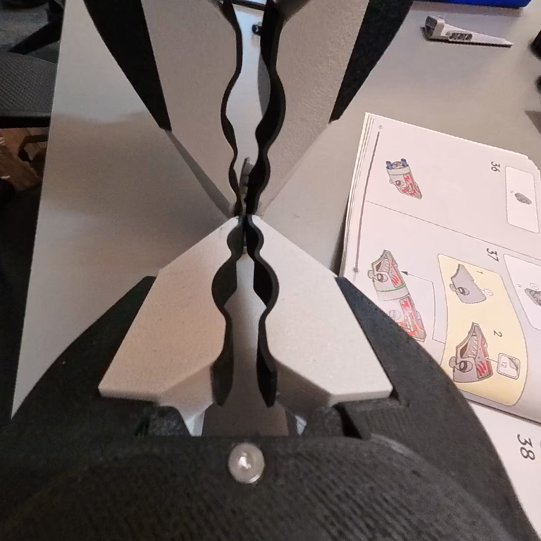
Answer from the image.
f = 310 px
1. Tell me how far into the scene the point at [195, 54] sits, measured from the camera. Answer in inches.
3.4 inches
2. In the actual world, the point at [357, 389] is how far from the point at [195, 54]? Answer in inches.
3.9 inches
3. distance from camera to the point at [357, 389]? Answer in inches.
2.7 inches
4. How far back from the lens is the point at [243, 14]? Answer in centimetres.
27.9 centimetres
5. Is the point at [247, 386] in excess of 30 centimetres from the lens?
No
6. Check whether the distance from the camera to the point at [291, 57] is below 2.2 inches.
No
